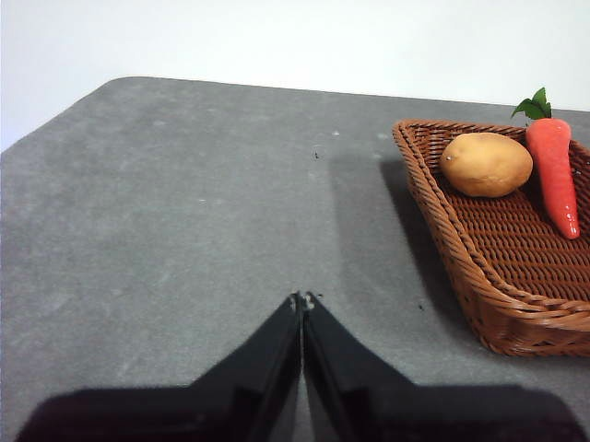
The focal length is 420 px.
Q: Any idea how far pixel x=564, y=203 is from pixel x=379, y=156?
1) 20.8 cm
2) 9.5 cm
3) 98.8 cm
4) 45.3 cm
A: 1
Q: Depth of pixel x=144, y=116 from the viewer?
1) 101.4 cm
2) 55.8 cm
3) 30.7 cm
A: 2
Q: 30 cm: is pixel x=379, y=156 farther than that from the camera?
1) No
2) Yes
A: 2
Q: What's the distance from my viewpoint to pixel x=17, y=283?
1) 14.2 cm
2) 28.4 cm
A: 2
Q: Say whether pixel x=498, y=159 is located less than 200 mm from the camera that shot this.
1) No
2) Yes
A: 1
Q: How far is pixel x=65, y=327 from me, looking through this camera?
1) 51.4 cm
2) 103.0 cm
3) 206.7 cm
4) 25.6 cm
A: 4
